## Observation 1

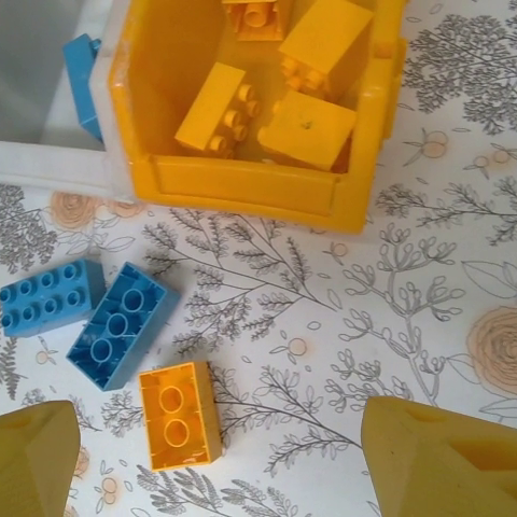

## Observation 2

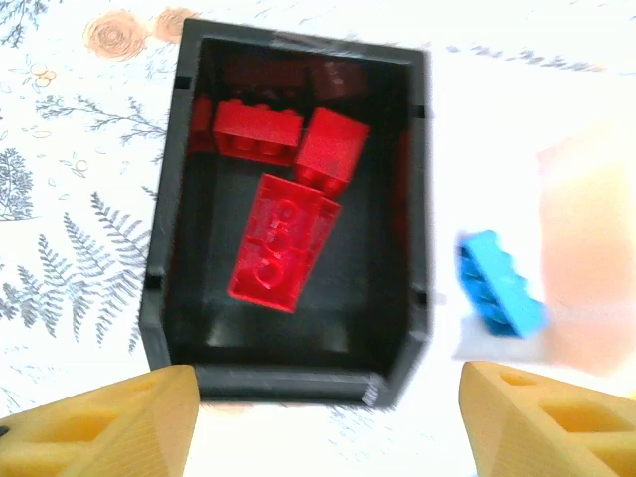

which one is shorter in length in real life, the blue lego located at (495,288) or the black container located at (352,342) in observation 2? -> the blue lego
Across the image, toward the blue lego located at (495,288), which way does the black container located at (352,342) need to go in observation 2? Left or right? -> right
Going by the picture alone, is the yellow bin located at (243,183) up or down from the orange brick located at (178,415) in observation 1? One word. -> up
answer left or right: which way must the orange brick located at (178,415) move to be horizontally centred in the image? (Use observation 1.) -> right
